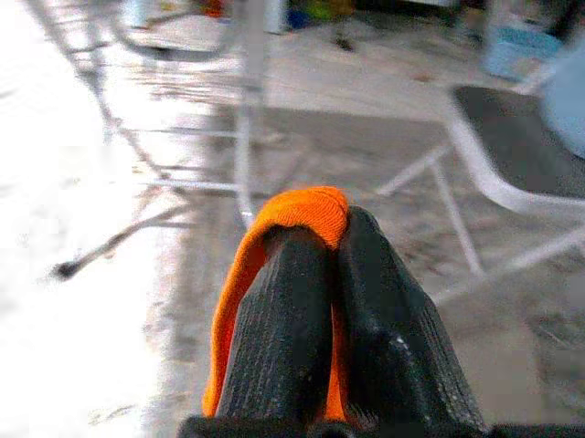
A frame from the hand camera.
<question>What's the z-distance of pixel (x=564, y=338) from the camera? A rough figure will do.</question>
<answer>0.90 m</answer>
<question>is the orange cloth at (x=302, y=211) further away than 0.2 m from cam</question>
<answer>no</answer>
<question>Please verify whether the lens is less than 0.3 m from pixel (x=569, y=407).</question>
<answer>no</answer>
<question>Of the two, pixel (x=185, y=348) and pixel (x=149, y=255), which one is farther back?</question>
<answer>pixel (x=149, y=255)</answer>
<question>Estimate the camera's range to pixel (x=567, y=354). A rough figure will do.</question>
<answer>0.88 m</answer>
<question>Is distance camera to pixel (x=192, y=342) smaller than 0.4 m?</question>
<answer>no</answer>
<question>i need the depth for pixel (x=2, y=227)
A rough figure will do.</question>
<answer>0.92 m</answer>
